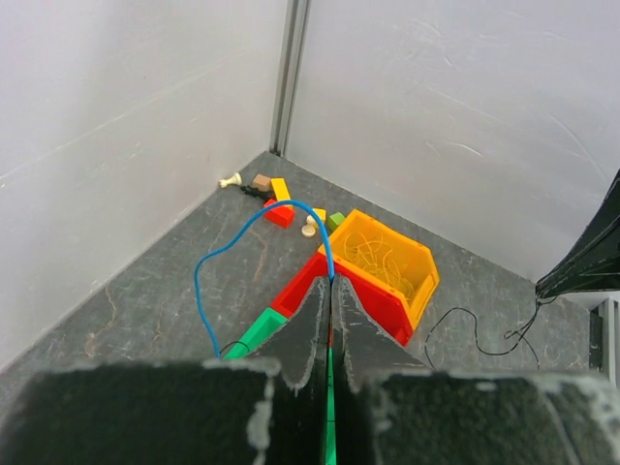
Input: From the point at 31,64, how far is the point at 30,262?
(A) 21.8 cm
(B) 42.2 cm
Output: A
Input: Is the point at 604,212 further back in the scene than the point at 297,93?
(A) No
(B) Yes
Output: A
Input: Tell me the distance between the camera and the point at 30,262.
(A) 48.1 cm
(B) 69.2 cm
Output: A
